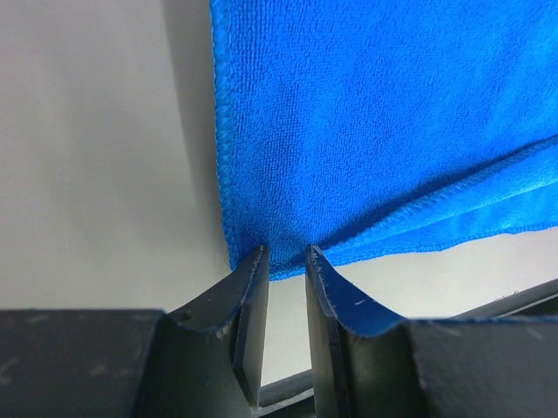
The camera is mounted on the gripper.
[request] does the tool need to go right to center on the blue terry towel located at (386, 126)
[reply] Yes
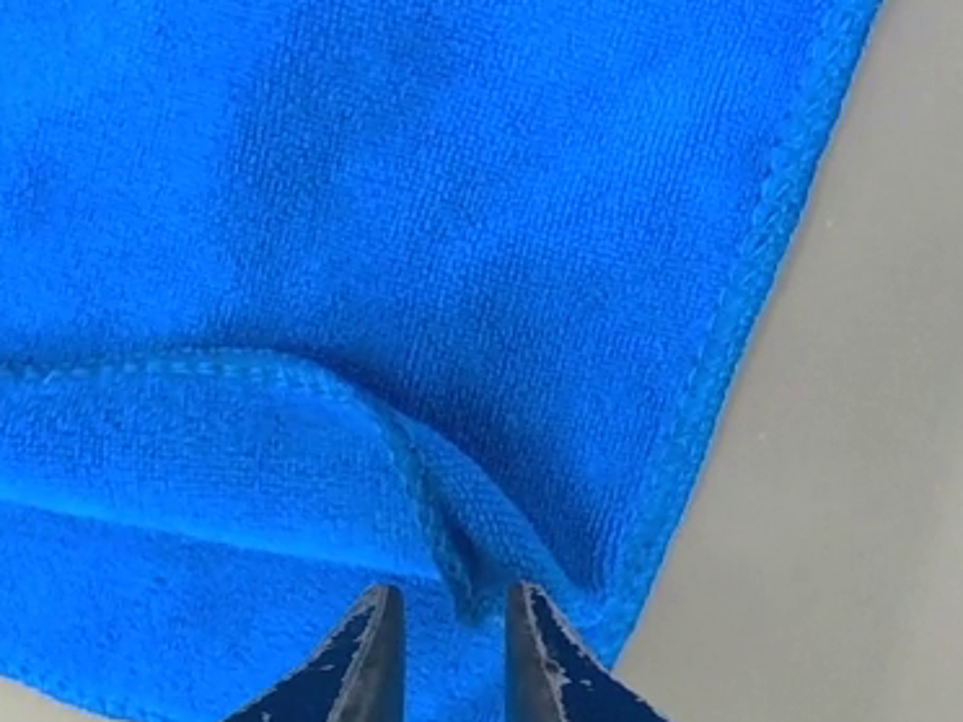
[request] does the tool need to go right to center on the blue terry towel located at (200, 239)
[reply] No
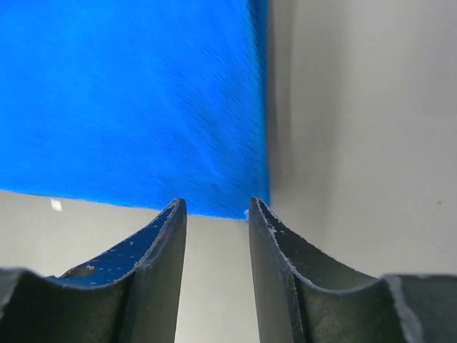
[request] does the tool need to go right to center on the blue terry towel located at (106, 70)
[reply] No
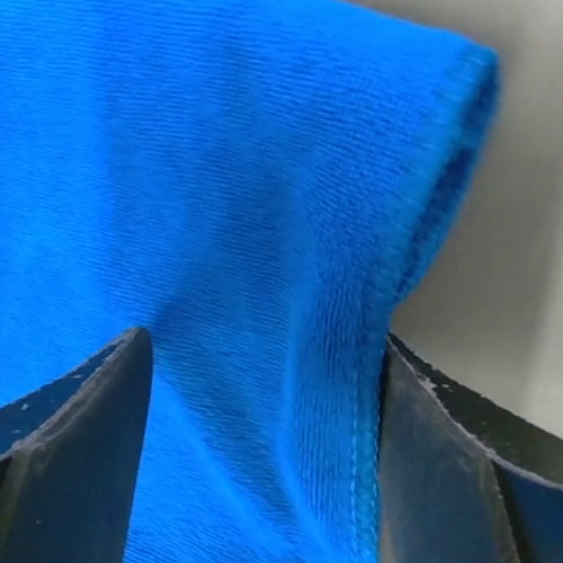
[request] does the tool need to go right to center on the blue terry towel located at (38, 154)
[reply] No
